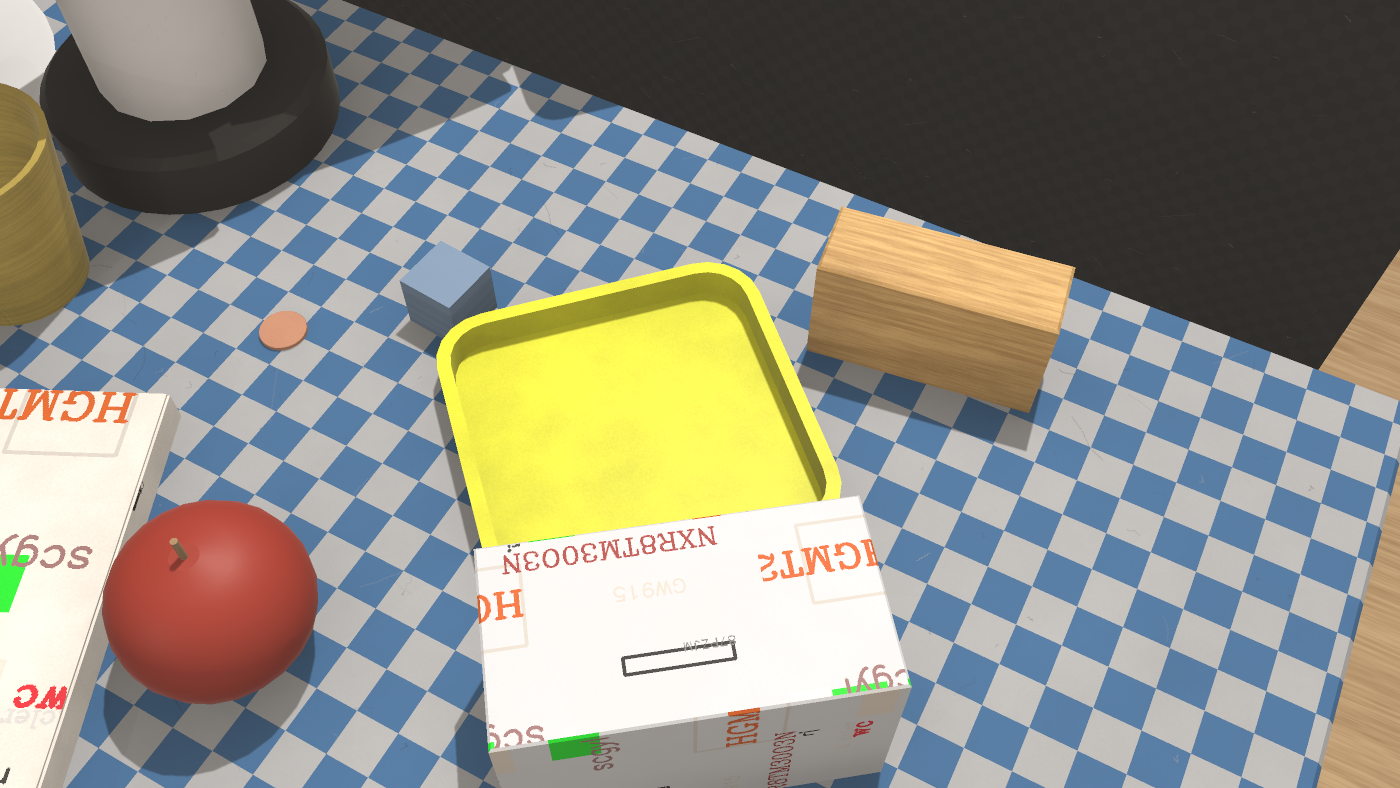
Depth estimate for the block at (x=937, y=308), please. The camera is 49.7 centimetres from the block at (x=937, y=308).
Depth estimate for the tray at (x=630, y=408), please. The camera is 52.5 centimetres from the tray at (x=630, y=408).
Depth estimate for the box at (x=691, y=653), please. The camera is 38.7 centimetres from the box at (x=691, y=653).
